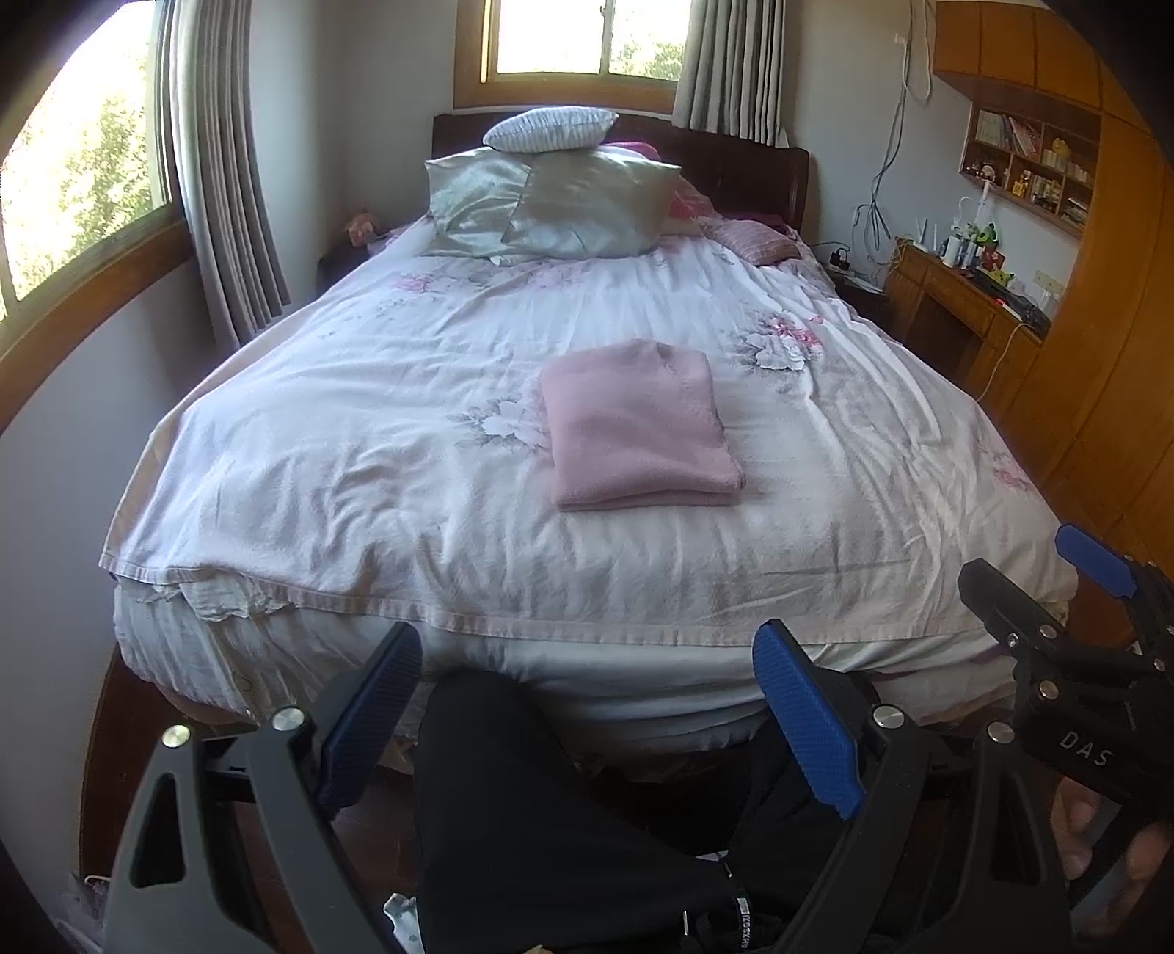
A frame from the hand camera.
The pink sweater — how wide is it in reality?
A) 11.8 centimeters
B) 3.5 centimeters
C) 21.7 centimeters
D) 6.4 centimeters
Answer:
C) 21.7 centimeters
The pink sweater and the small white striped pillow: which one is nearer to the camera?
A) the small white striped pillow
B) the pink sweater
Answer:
B) the pink sweater
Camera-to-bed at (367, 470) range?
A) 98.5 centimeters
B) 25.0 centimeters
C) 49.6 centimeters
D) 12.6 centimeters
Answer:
C) 49.6 centimeters
